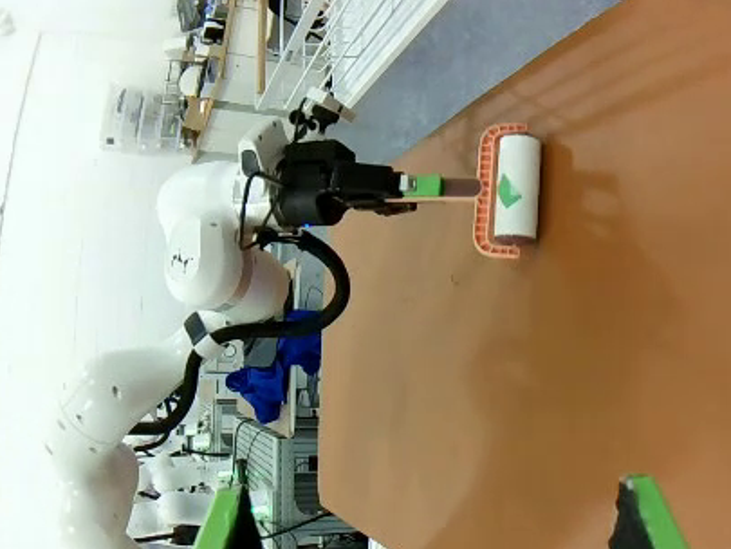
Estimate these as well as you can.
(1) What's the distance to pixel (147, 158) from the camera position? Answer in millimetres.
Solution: 3948mm
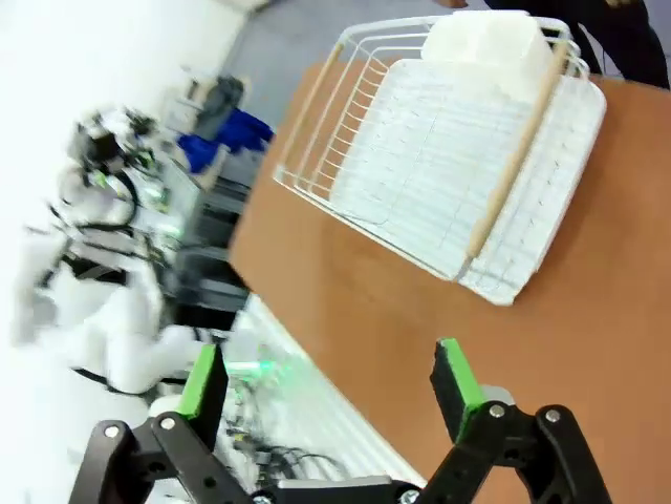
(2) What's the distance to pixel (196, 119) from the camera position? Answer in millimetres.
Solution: 1557mm
